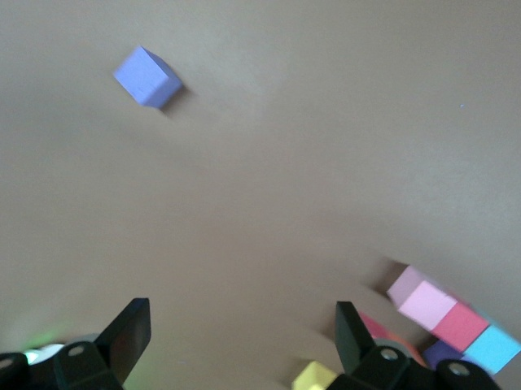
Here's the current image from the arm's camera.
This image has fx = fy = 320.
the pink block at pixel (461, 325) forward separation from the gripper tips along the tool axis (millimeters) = 280
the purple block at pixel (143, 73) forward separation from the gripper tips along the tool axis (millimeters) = 310
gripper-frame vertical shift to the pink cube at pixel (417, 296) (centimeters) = down: 10.6
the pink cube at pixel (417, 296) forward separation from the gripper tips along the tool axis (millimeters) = 286
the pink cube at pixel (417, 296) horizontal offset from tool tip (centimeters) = right: 23.5
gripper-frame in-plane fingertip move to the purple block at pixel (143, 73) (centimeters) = left: 16.3; up: 21.8
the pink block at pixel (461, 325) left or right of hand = right
